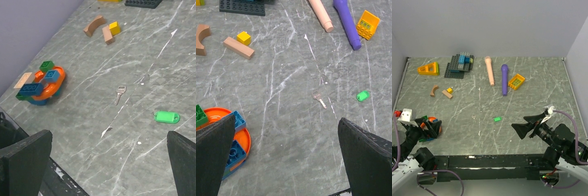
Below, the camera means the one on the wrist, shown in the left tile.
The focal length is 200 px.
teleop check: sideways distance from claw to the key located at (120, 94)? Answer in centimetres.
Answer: Close to 1.5 cm right.
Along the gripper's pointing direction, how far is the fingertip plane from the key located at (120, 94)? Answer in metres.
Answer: Close to 0.245 m.
